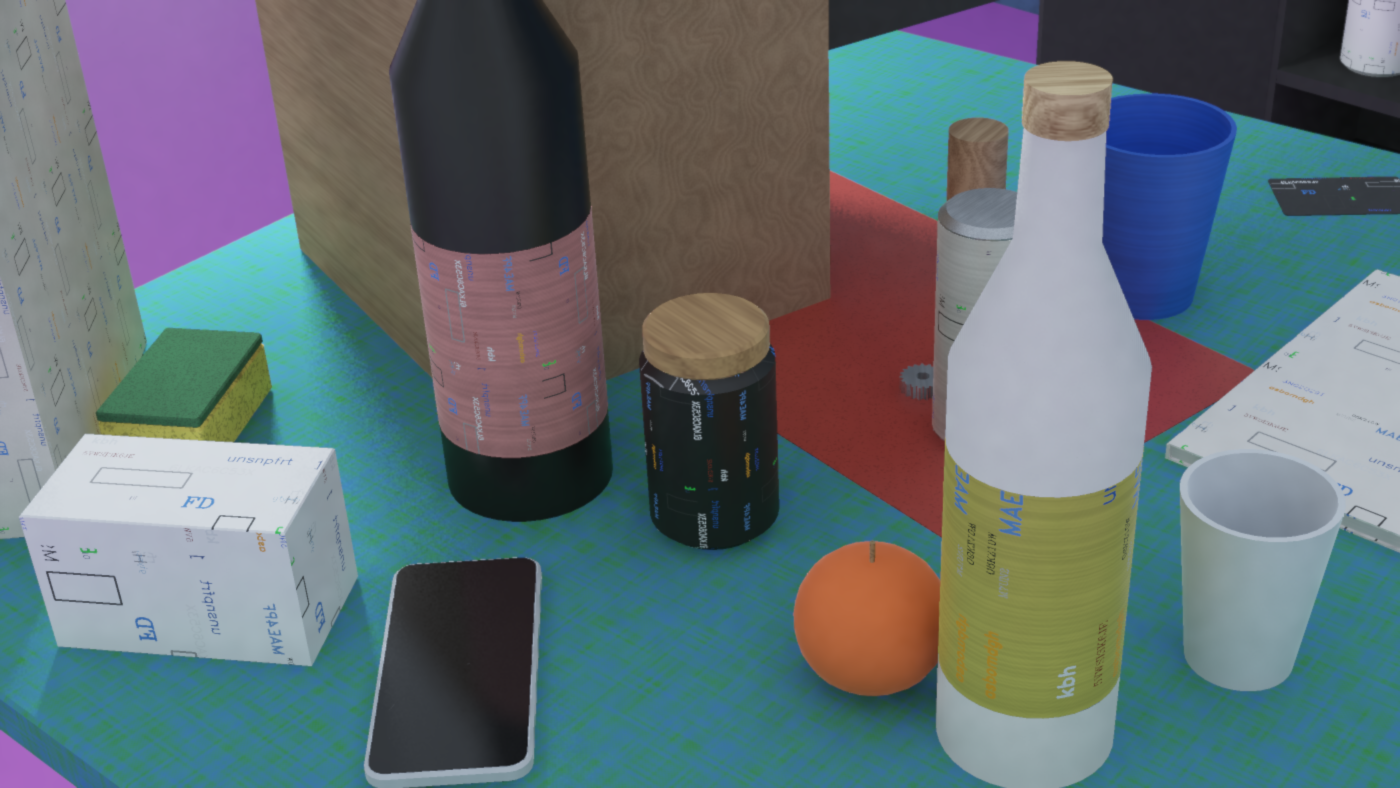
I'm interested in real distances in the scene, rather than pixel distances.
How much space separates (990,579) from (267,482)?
339 millimetres

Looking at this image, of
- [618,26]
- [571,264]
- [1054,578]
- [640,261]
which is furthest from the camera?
[640,261]

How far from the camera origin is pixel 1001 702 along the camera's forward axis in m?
0.741

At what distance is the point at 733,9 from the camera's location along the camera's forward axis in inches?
38.76

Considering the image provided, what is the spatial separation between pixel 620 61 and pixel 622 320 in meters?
0.154

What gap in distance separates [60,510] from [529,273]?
0.239 meters

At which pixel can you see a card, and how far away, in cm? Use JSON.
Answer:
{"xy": [1337, 195], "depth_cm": 120.4}

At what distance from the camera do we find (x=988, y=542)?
0.704 metres

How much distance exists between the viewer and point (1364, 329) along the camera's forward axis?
3.420ft

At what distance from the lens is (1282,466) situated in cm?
80.3

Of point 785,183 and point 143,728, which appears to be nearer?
point 143,728

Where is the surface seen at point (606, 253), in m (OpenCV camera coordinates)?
(-0.052, -0.078, 1.010)

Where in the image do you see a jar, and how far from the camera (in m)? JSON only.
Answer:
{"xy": [710, 420], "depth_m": 0.863}

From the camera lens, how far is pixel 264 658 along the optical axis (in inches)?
33.49

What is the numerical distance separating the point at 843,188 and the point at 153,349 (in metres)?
0.473

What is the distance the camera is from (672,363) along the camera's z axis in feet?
2.801

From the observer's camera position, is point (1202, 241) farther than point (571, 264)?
Yes

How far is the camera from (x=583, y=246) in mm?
883

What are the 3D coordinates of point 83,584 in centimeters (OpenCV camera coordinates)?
(-28.4, 8.8, 84.4)
